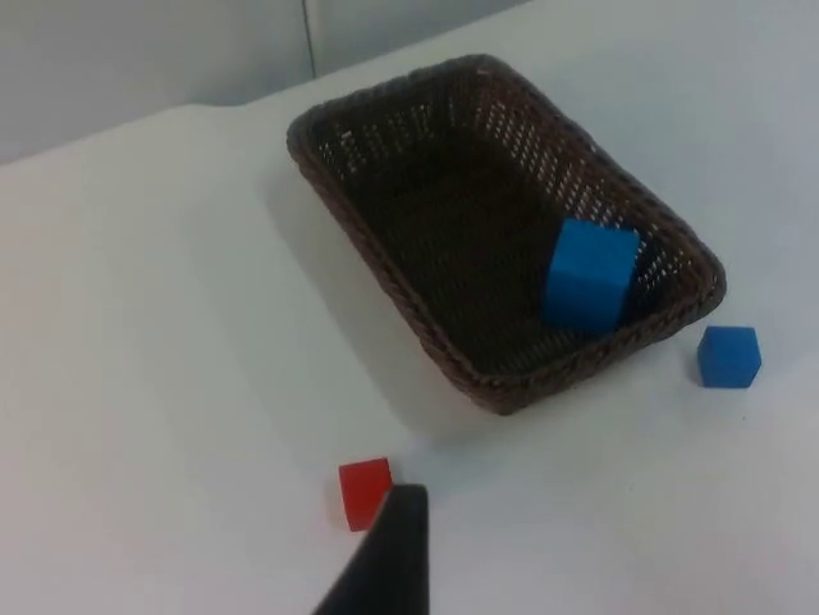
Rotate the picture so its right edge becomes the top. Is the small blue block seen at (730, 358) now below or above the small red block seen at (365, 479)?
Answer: Above.
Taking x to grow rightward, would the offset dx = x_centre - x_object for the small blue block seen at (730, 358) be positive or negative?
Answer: Negative.
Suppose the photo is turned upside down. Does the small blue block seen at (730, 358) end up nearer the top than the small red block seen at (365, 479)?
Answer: No.
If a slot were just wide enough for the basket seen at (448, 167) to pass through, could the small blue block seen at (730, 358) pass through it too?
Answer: Yes.
